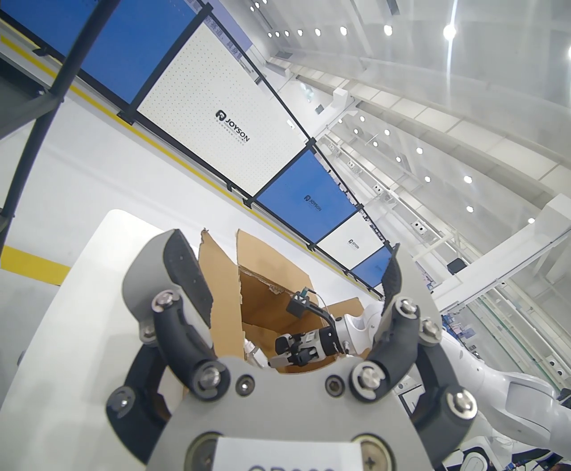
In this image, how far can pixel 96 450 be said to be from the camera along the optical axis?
0.23 meters

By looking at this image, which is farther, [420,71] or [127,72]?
[420,71]

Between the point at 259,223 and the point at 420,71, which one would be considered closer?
the point at 259,223

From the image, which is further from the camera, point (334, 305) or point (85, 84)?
point (85, 84)

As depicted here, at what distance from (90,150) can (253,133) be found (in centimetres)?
141.0

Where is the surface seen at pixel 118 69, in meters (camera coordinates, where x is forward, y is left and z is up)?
(1.627, 1.422, 1.376)

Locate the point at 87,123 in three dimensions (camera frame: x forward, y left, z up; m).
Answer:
(1.426, 1.460, 0.805)

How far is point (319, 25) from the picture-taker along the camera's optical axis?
18.569 feet

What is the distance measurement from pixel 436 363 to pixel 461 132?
6.13 m

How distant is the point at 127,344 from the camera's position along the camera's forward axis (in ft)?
1.11

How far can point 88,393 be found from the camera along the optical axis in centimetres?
26.4

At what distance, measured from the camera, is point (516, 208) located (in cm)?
416.6

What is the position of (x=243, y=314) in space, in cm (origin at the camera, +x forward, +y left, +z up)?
(57.3, 12.6, -21.4)

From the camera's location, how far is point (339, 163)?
713.5 cm

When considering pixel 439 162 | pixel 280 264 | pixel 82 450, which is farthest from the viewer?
pixel 439 162

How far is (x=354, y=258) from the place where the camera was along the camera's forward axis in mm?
4226

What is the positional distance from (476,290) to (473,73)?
442.8cm

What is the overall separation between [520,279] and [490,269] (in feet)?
4.76

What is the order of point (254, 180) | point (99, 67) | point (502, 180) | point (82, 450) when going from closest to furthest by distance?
point (82, 450) → point (99, 67) → point (254, 180) → point (502, 180)

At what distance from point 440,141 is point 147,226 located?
6534mm

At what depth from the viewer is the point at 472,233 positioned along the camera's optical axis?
5399mm

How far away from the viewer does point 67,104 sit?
1.38 metres

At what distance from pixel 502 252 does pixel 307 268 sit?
4713 millimetres
